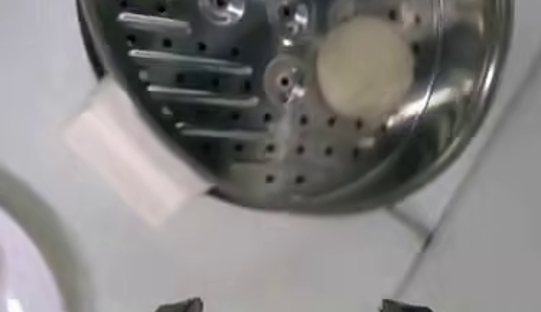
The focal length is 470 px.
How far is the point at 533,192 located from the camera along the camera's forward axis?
0.49 meters

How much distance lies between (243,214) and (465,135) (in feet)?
0.81

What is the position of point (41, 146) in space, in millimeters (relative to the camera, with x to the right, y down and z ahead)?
(-210, -8, 433)

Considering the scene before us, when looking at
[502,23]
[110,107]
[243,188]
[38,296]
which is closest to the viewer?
[110,107]

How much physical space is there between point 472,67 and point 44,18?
0.37m

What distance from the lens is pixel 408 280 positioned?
0.55m

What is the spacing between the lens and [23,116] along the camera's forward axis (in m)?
0.43

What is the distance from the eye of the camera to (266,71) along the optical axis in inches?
13.90

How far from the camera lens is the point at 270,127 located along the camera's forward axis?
1.149 ft

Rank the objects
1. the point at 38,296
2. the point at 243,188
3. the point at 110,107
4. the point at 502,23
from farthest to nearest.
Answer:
1. the point at 38,296
2. the point at 502,23
3. the point at 243,188
4. the point at 110,107

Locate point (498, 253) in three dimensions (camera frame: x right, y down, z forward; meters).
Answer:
(0.236, 0.101, 0.481)

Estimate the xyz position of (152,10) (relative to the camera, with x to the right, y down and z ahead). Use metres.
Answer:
(-0.080, -0.097, 0.329)

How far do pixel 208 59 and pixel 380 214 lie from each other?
0.984ft

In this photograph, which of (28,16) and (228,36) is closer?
(228,36)

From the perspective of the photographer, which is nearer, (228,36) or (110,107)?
(110,107)

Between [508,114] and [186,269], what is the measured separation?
438 mm

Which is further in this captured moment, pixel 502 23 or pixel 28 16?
pixel 28 16

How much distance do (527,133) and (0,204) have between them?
0.56m

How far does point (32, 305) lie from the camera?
0.41 m

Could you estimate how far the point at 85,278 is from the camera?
0.43 m

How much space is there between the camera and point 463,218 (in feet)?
1.83

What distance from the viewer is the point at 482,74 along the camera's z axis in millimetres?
329

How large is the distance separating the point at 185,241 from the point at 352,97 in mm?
225
